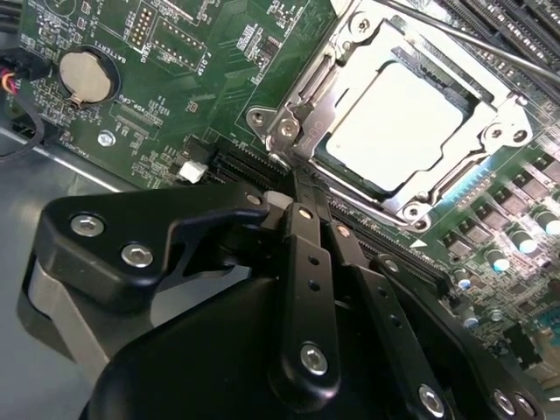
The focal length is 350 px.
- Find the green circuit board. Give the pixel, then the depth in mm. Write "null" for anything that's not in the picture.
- column 175, row 105, 146 mm
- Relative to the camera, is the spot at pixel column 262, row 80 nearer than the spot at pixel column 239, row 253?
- No.
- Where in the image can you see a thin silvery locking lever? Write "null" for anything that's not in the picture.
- column 465, row 38
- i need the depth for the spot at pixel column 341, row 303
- Approximately 94 mm.
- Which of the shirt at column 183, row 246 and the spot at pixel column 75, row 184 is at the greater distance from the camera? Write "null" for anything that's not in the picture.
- null
